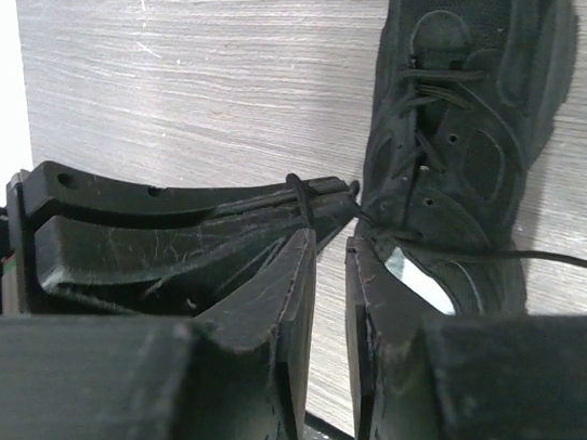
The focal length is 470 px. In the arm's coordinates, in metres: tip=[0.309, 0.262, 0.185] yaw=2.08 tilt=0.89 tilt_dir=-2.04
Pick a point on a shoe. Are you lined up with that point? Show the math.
Shoe: at (480, 28)
Going straight down, the gripper lands at: (422, 204)
Error right in the picture ≈ 0.014 m
Error up in the picture ≈ 0.077 m
Picture right, in the arm's axes = (cos(yaw), sin(yaw)) = (cos(2.08), sin(2.08)) = (-0.487, 0.873)
Picture up, in the arm's axes = (-sin(yaw), cos(yaw)) = (-0.873, -0.487)
Move = error right × picture right + error up × picture up = 0.014 × (-0.487, 0.873) + 0.077 × (-0.873, -0.487) = (-0.074, -0.025) m
New position = tip + move = (0.309, 0.262) + (-0.074, -0.025) = (0.235, 0.237) m
Distance to move = √((-0.074)² + (-0.025)²) = 0.078 m
Lined up (within 0.02 m)? 0.078 ≥ 0.02, so no
